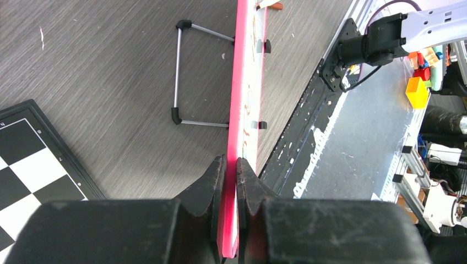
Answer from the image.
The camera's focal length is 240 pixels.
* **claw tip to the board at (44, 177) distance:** 230 millimeters
